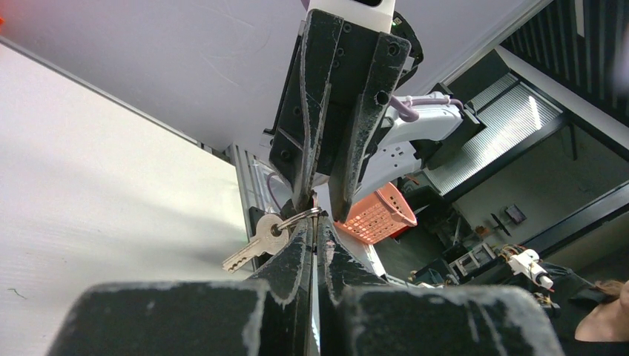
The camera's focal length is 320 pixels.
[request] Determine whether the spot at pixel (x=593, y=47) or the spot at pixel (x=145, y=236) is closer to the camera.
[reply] The spot at pixel (x=145, y=236)
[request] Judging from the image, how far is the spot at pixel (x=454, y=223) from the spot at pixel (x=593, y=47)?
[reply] 2.65 m
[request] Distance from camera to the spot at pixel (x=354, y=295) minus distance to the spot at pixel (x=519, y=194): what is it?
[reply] -3.85 m
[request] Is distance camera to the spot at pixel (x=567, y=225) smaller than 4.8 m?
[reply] Yes
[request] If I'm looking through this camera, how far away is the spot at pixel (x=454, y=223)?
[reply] 4.62 m
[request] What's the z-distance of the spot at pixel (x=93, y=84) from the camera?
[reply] 0.61 m
